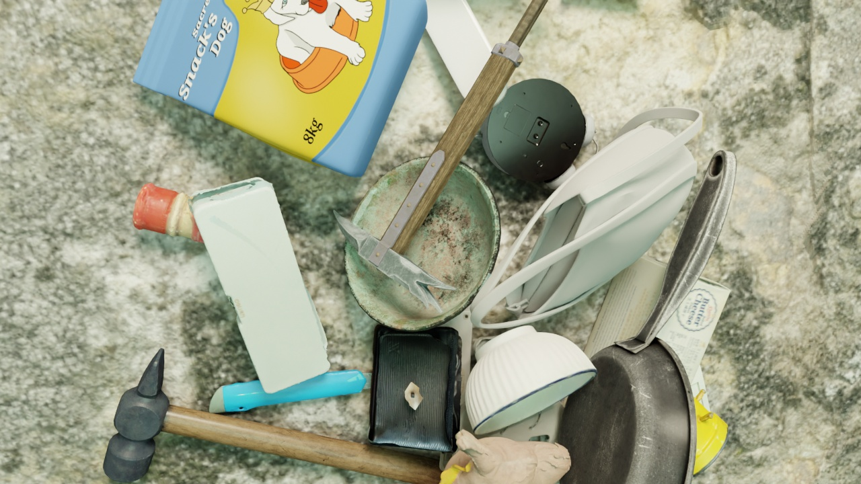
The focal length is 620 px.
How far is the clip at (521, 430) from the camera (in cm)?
61.0
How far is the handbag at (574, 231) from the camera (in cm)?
51.6
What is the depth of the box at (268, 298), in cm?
53.9
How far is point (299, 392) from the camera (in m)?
0.599
